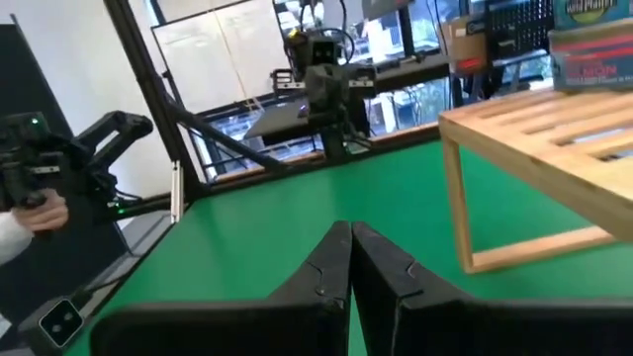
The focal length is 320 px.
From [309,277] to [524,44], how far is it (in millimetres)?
2484

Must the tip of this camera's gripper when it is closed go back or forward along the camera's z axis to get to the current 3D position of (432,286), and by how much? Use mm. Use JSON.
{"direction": "back", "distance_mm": 47}

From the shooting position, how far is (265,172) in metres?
0.797

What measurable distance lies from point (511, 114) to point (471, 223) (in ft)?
0.697

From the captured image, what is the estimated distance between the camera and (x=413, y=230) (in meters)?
0.429

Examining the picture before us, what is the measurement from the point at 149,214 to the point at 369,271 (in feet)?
2.722

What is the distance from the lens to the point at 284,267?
418 millimetres

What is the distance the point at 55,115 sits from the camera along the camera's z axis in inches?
77.22

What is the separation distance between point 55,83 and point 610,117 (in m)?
2.727

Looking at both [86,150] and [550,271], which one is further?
[86,150]

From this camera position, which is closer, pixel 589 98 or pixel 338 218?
pixel 589 98

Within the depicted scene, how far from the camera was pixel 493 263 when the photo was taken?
1.077ft

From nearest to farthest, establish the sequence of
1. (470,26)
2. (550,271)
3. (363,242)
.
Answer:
(363,242) → (550,271) → (470,26)

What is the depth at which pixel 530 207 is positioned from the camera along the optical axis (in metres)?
0.414

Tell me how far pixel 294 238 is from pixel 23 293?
7.008 feet

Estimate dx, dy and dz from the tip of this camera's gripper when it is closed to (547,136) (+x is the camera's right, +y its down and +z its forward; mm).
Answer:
(118, -42, 71)

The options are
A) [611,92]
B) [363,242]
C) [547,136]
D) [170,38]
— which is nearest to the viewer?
[363,242]

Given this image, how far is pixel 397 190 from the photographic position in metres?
0.560

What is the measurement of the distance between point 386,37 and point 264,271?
249.4 cm

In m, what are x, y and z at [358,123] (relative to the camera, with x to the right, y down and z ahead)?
(0.129, -0.191, 1.097)

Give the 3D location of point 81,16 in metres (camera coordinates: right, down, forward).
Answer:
(-1.662, -1.130, 2.198)

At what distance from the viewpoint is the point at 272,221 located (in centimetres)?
56.2

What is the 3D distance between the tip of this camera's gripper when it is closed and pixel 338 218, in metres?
0.405

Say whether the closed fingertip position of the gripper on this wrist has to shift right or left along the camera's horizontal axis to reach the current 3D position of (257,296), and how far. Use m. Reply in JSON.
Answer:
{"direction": "left", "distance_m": 0.085}

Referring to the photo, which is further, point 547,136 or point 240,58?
point 240,58

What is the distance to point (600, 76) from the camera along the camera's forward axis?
221 mm

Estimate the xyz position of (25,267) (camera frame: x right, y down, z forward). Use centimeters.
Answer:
(-167.0, 50.0, 179.0)
